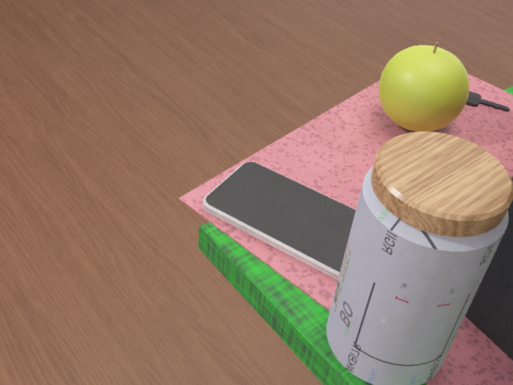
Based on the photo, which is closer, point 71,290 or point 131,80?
point 71,290

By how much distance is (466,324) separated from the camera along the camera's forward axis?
46.0 centimetres

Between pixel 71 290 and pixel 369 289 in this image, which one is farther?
pixel 71 290

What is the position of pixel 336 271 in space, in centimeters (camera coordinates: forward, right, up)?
(47.6, 5.8, -5.8)

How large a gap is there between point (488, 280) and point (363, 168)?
0.585ft

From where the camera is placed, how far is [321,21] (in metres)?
2.373

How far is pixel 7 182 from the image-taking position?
1573 mm

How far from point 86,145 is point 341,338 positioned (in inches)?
55.40

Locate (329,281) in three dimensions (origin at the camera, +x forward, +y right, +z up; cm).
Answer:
(47.9, 5.4, -6.5)

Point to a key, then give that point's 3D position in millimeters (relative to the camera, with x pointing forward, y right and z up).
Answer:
[478,100], at (683, 231, 96)

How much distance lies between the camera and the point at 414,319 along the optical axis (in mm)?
364

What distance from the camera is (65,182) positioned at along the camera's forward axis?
159.2 centimetres

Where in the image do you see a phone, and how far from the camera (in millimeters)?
[284, 215], 516 millimeters

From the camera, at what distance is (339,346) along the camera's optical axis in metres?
0.414

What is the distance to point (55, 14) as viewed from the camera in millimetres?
2234

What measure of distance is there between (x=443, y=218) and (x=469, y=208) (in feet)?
0.049

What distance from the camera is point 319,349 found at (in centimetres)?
43.5

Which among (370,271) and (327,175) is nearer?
(370,271)

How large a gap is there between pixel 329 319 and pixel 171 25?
1.965 m
